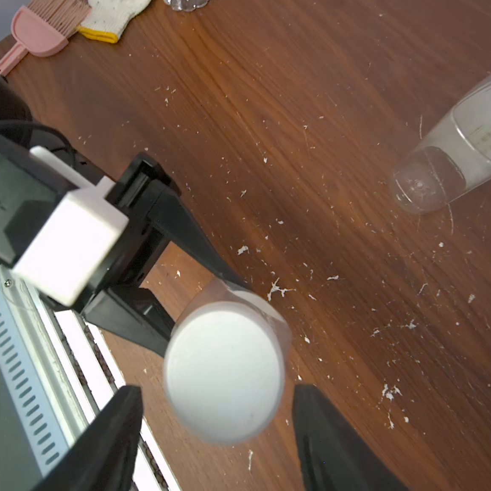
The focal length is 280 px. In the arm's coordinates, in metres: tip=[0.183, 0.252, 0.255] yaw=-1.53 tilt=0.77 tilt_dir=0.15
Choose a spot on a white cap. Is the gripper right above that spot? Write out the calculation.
White cap: pixel (223, 368)
Going straight down, the gripper lands at: (206, 400)
Offset right in the picture ≈ 0.006 m
Offset up in the picture ≈ 0.011 m
Picture right, in the arm's axes = (cos(yaw), sin(yaw)) = (cos(-1.53), sin(-1.53)) = (0.041, -0.999)
Picture up, in the arm's axes = (-sin(yaw), cos(yaw)) = (0.999, 0.041)
Move = offset right × picture right + offset up × picture up = 0.006 × (0.041, -0.999) + 0.011 × (0.999, 0.041) = (0.011, -0.006) m
New position = tip + move = (0.183, 0.252) + (0.011, -0.006) = (0.194, 0.246) m
Length of the move = √(0.011² + (-0.006)²) = 0.013 m
Lined up (within 0.02 m)? 0.013 < 0.02, so yes
